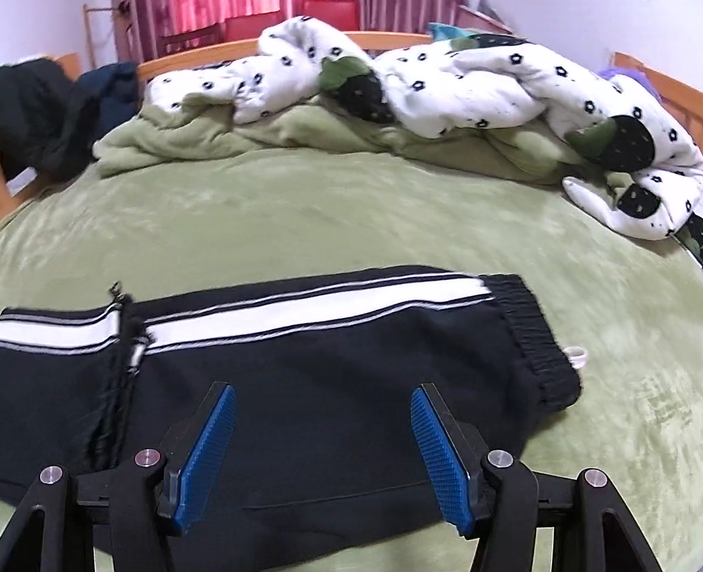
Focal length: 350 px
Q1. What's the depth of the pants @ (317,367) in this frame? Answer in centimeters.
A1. 27.8

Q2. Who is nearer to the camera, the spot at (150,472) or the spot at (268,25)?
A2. spot at (150,472)

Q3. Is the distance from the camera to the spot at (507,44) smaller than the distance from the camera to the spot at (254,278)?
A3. No

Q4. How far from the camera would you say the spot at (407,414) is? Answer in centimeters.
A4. 25.4

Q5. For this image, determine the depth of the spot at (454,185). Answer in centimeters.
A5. 60.4

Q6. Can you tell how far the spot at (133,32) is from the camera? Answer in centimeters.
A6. 158.3

